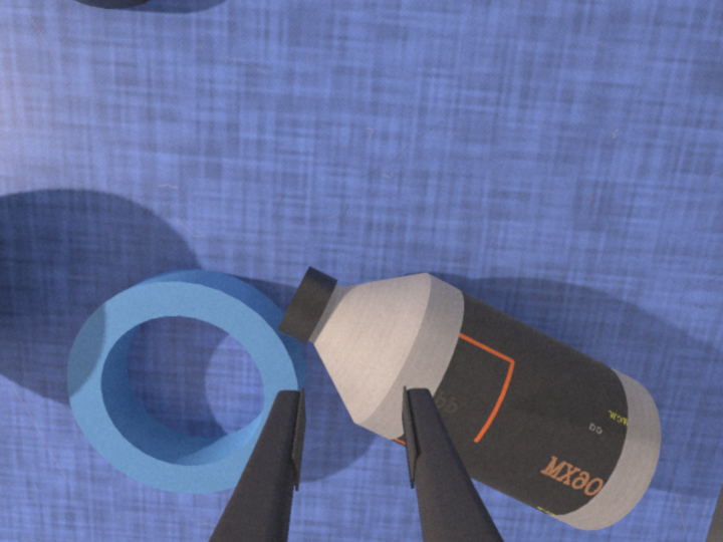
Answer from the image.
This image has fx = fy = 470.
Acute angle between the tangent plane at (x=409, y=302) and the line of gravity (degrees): 28°
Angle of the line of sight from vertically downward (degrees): 13°
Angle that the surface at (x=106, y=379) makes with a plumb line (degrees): 0°
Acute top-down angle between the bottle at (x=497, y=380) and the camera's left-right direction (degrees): 27°
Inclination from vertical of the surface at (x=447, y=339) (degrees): 52°
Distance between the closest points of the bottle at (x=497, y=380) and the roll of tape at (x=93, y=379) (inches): 0.3 inches
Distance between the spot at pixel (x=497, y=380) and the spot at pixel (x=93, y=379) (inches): 7.1 inches
